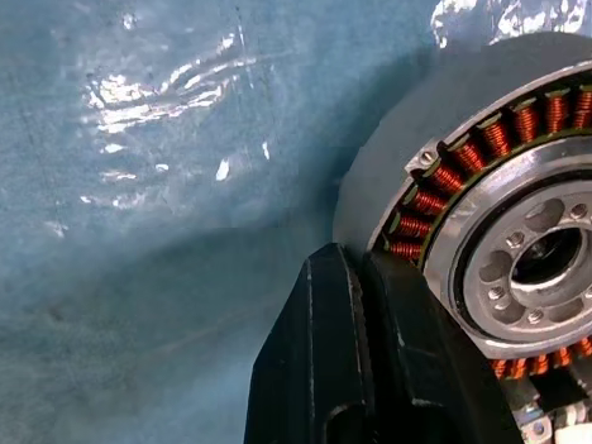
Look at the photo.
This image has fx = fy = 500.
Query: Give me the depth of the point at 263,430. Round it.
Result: 0.06 m
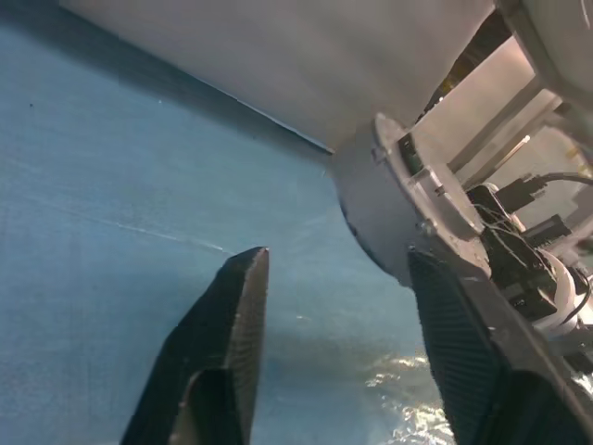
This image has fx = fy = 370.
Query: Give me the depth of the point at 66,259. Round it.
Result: 0.22 m
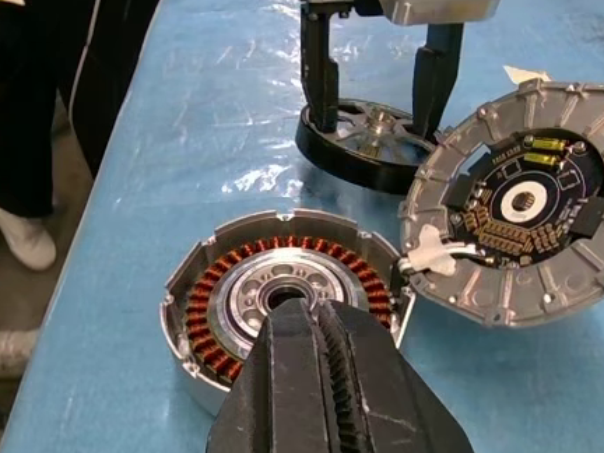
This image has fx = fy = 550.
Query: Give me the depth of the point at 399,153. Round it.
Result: 0.28 m
